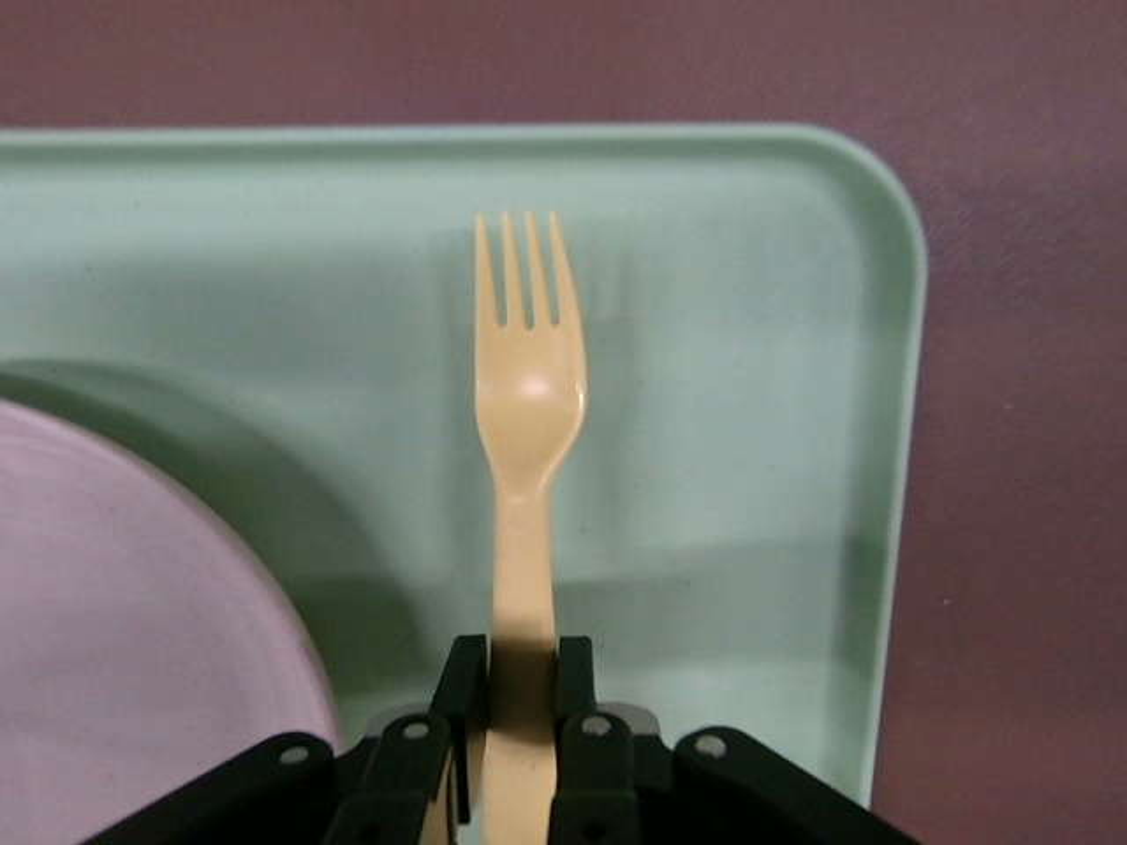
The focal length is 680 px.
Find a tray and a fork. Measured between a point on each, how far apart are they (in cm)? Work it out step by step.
Tray: pixel (240, 303), depth ≈ 16.5 cm
Fork: pixel (530, 360), depth ≈ 15.2 cm
Difference in the image plane ≈ 7.3 cm
Depth difference = 16.5 - 15.2 = 1.3 cm
Straight-line distance = √(difference in the image plane² + depth difference²) = √(7.3² + 1.3²) = 7.4 cm
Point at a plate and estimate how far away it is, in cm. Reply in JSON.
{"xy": [159, 655], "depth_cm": 18.3}
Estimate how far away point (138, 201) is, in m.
0.160
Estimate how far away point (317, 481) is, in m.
0.174
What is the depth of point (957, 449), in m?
0.177
